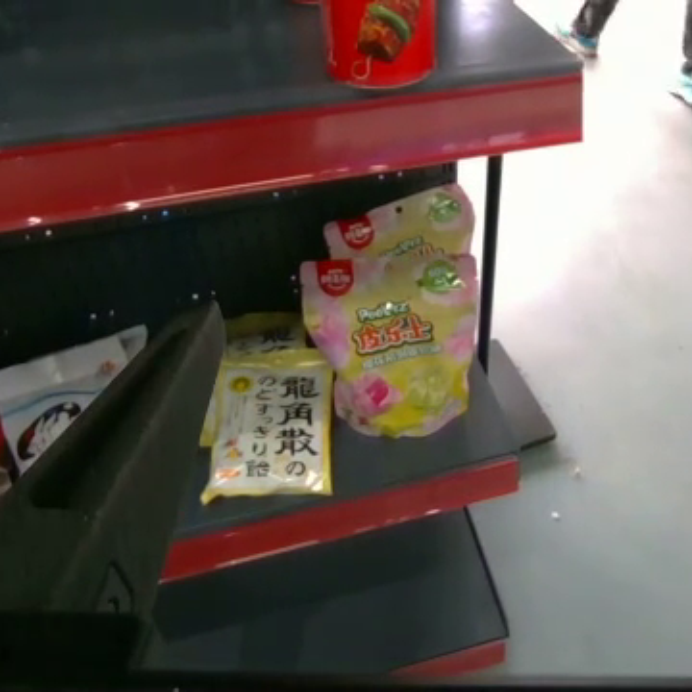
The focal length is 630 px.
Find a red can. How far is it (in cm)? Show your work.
Pixel: (379, 29)
Edges: (327, 44), (435, 44)
Apparent size = 435 - 327 = 108 px
Real size ~ 6.1 cm
Depth = focal length * real size / apparent size = 630 * 6.1 / 108 = 35.6 cm
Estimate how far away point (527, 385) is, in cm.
149.0
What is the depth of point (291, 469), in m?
0.65
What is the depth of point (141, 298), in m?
0.79
